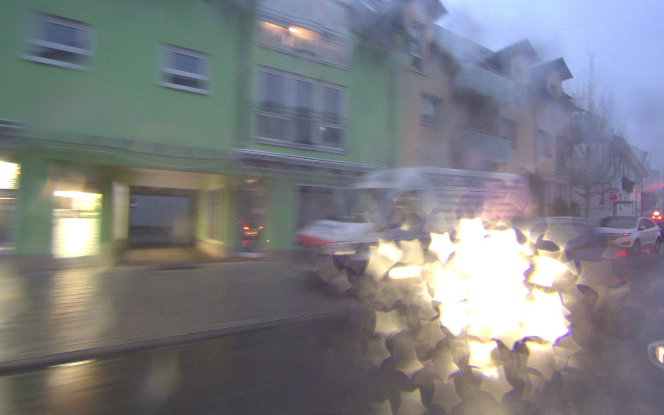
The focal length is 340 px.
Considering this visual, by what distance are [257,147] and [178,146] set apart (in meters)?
2.06

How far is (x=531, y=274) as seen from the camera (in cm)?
419

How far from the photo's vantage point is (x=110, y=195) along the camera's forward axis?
9120mm

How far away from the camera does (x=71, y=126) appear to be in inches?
307

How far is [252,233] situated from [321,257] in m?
4.80

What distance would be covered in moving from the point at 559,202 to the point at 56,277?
2204 centimetres

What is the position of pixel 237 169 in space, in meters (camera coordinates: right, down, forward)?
(-2.72, -1.09, 9.58)

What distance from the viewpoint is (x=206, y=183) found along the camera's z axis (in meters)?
13.0

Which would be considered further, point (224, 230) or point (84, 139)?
point (224, 230)

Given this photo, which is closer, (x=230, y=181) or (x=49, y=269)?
(x=49, y=269)

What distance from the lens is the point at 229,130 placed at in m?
9.53

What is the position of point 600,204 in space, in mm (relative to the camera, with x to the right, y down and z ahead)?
(20602, -381, 26381)

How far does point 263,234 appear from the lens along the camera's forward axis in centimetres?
1016

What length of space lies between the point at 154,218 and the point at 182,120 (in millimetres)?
20363

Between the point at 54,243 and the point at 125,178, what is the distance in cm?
588

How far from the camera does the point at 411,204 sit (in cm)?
717

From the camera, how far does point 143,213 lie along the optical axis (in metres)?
25.9

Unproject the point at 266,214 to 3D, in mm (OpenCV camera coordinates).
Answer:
(-2038, 122, 10168)

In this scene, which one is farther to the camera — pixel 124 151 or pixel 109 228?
pixel 109 228

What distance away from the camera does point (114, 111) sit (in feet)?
26.9

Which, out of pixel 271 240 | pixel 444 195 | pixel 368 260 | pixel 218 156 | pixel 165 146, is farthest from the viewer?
pixel 271 240

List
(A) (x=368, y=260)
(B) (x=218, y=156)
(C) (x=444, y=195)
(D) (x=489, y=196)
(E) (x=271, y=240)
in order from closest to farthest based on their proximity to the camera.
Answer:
(A) (x=368, y=260) → (C) (x=444, y=195) → (D) (x=489, y=196) → (B) (x=218, y=156) → (E) (x=271, y=240)

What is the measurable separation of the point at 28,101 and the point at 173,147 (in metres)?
2.95
